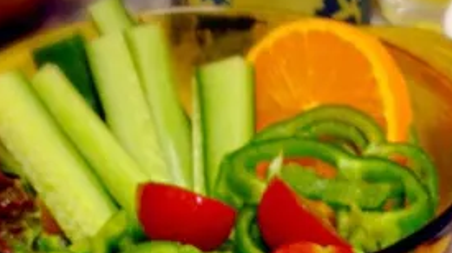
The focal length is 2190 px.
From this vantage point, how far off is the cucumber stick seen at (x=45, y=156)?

Approximately 21.9 inches.

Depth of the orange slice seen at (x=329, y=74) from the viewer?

Approximately 22.9 inches.

